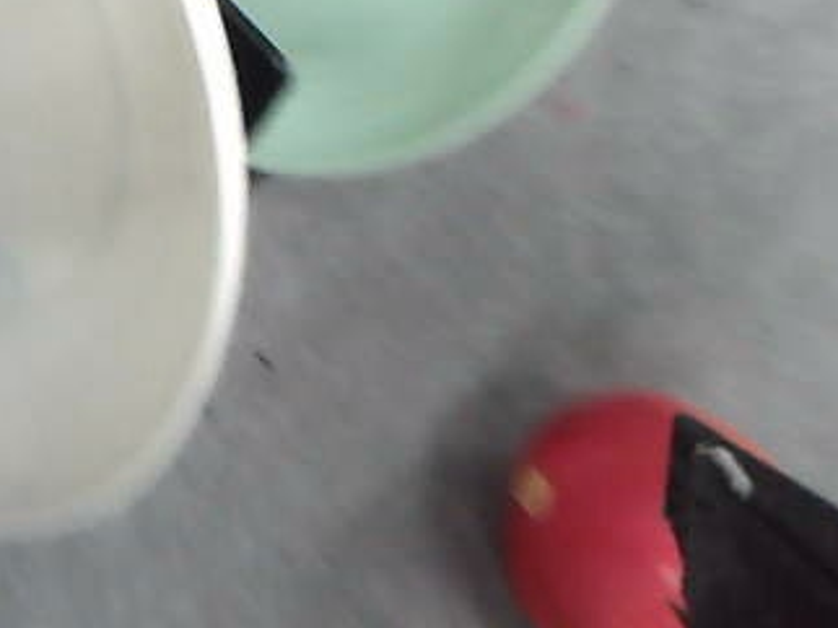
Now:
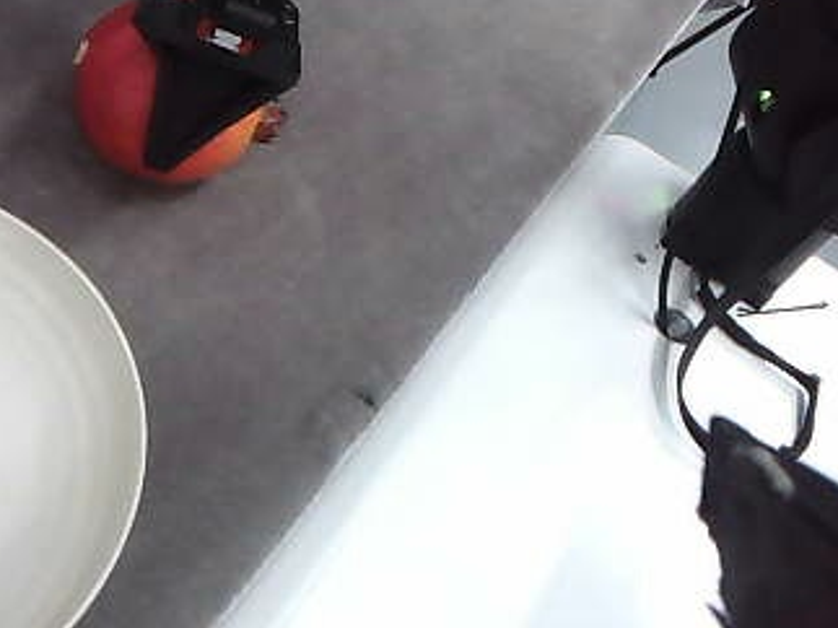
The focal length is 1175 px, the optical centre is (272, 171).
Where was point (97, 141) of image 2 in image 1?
[528, 607]
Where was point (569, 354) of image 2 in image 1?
out of view
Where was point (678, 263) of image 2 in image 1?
out of view
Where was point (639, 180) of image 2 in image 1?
out of view
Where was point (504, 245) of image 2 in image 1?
out of view
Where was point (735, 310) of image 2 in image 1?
out of view
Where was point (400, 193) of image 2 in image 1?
out of view
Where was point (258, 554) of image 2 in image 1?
out of view
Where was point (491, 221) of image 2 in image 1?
out of view
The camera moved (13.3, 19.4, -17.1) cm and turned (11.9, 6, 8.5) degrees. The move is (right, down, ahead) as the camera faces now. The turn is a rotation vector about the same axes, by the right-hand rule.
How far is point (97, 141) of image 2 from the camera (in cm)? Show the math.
Match in image 1: (528, 607)
Lens distortion: small
Corrected for the turn = (528, 607) rotated by (-11.9, -6, -8.5) degrees = (506, 859)
Disparity in y = 859 - 141 = 718 px
Pixels from centre = 859 - 171 = 688 px
Depth = (focal length × move down - pixels from centre × move ahead) / disparity = (1175 × 19.4 - 688 × (-17.1)) / 718 = (22795 - (-11764.8)) / 718 = 34559.8 / 718 = 48.1 cm
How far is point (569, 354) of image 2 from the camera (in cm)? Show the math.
Match in image 1: out of view, so can't triangulate
Depth ≈ 51.1 cm
